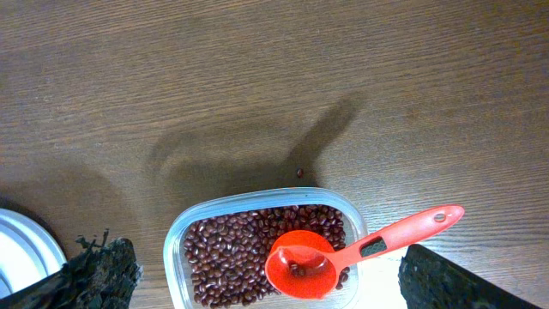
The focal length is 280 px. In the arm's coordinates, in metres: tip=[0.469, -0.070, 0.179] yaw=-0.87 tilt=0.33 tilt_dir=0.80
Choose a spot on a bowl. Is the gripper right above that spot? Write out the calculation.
Bowl: at (286, 196)
Spot straight below the gripper: (279, 169)
Gap right in the image ~ 0.008 m
Gap up in the image ~ -0.009 m
Image right, in the arm's axes = (cos(yaw), sin(yaw)) = (cos(-0.87), sin(-0.87)) = (0.645, -0.764)
Image up, in the arm's axes = (-sin(yaw), cos(yaw)) = (0.764, 0.645)
Move = gap right * image right + gap up * image up = 0.008 * (0.645, -0.764) + (-0.009) * (0.764, 0.645) = (-0.002, -0.012) m
New position = tip + move = (0.469, -0.070) + (-0.002, -0.012) = (0.467, -0.082) m
Length of the move = sqrt((-0.002)**2 + (-0.012)**2) = 0.012 m
Lined up (within 0.02 m)? 0.012 < 0.02, so yes
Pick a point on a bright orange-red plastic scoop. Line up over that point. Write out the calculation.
Bright orange-red plastic scoop: at (300, 248)
Spot straight below the gripper: (279, 169)
Gap right in the image ~ 0.021 m
Gap up in the image ~ -0.061 m
Image right, in the arm's axes = (cos(yaw), sin(yaw)) = (cos(-0.87), sin(-0.87)) = (0.645, -0.764)
Image up, in the arm's axes = (-sin(yaw), cos(yaw)) = (0.764, 0.645)
Move = gap right * image right + gap up * image up = 0.021 * (0.645, -0.764) + (-0.061) * (0.764, 0.645) = (-0.033, -0.055) m
New position = tip + move = (0.469, -0.070) + (-0.033, -0.055) = (0.436, -0.125) m
Length of the move = sqrt((-0.033)**2 + (-0.055)**2) = 0.064 m
Lined up already (within 0.02 m)? 0.064 >= 0.02, so no
